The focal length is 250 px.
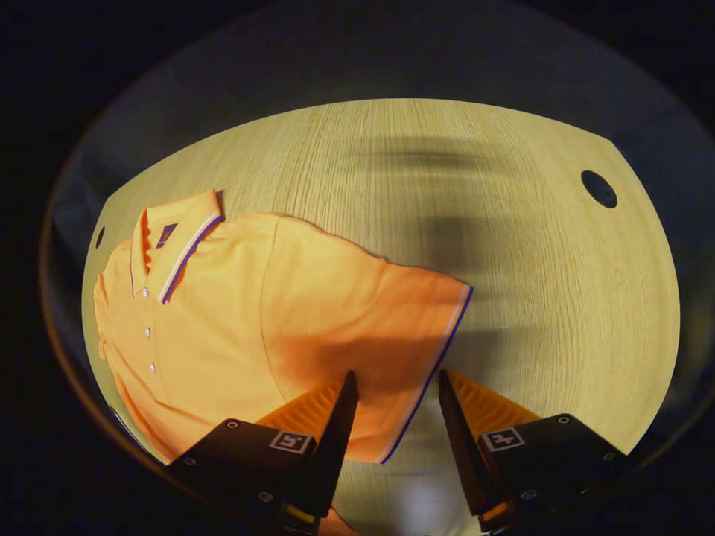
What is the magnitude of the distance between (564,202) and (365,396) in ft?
0.779

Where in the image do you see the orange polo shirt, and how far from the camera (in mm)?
[227, 327], 152 mm

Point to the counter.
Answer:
(525, 298)

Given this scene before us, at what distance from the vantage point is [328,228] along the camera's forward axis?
0.550ft

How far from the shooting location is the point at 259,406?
0.441 feet

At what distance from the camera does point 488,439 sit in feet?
0.173

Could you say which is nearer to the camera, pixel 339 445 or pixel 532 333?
pixel 339 445

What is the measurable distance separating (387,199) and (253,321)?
0.137 metres

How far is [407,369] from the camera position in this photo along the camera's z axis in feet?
0.429

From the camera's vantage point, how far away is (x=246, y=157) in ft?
0.701

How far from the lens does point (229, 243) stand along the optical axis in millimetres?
168

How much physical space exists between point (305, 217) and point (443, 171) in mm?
116

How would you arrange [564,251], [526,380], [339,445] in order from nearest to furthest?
[339,445] → [526,380] → [564,251]

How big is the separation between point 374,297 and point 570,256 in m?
0.157

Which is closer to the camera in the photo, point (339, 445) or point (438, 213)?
point (339, 445)

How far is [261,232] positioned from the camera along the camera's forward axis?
16.8cm

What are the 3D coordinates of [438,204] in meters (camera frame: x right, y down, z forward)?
(0.057, -0.053, 0.160)

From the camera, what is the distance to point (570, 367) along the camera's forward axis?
4.16 inches

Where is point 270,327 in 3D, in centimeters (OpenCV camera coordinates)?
(-6.0, 4.5, 15.1)
